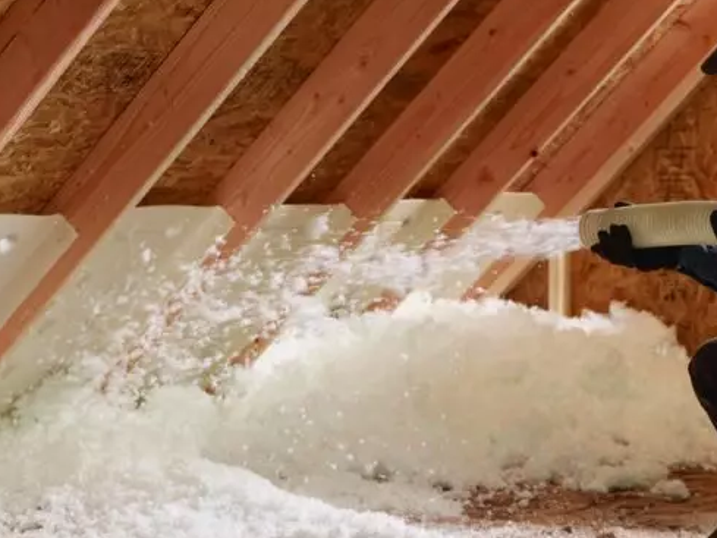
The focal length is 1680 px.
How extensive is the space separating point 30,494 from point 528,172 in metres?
2.20

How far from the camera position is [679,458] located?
15.0 ft

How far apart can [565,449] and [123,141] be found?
1835 millimetres

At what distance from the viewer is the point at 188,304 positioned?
3959 mm

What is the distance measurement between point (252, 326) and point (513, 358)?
100 cm

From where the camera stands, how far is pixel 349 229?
4211 millimetres

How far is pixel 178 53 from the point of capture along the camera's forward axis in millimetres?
3009

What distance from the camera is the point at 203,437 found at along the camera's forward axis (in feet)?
14.0

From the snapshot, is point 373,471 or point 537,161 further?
point 537,161

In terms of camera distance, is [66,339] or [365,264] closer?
[66,339]

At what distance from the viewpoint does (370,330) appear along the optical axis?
4.95 meters

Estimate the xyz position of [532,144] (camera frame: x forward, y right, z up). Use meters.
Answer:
(4.63, 0.48, 0.34)

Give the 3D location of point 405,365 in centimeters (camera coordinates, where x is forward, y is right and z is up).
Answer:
(487, 14, -28)

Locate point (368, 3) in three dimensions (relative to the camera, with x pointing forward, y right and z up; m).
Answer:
(3.46, 0.02, 0.55)

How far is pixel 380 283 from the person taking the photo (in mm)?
4953

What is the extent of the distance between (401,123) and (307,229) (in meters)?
0.36

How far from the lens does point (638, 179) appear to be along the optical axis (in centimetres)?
566

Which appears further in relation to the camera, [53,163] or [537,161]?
[537,161]

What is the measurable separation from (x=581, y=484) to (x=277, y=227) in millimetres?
1008

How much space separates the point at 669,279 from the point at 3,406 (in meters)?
2.58

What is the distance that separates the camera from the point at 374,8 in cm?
340

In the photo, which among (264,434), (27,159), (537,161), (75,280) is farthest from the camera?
(537,161)

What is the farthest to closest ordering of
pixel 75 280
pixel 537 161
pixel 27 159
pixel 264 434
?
pixel 537 161
pixel 264 434
pixel 75 280
pixel 27 159
